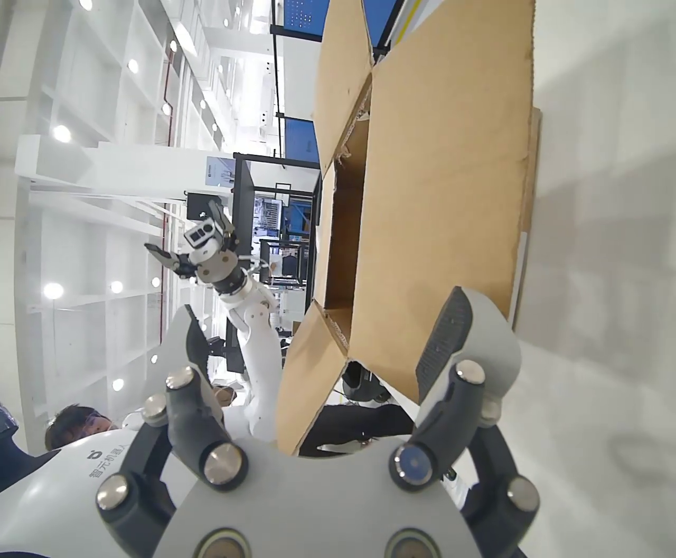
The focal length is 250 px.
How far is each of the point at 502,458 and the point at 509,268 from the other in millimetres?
84

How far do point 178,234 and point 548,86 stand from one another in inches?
250.29

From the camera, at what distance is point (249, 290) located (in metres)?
0.503

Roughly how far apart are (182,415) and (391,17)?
3032 millimetres

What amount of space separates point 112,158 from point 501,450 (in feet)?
15.657

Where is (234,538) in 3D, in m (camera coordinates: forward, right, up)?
(0.054, -0.020, -0.056)

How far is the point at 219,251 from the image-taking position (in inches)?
16.92

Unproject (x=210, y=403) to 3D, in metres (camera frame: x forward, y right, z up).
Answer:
(0.076, -0.035, -0.037)

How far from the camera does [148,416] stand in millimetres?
73

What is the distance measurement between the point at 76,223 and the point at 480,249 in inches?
213.69

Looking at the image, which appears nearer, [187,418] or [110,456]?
[187,418]

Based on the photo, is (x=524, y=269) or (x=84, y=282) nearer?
(x=524, y=269)

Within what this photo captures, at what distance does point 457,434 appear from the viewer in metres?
0.066

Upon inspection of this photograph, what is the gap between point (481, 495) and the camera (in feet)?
0.232

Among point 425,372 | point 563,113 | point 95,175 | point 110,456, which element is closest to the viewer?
point 425,372

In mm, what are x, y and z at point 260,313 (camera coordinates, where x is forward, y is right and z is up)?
(533, -143, -72)

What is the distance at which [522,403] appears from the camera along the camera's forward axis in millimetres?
224

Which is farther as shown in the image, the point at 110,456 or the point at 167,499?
the point at 110,456

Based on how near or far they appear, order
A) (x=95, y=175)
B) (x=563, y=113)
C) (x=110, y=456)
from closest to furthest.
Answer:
(x=563, y=113)
(x=110, y=456)
(x=95, y=175)

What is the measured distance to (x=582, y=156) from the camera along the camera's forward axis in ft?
0.590

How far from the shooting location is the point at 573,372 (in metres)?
0.184

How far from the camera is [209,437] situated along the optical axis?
0.064 meters

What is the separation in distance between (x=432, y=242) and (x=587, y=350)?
145mm
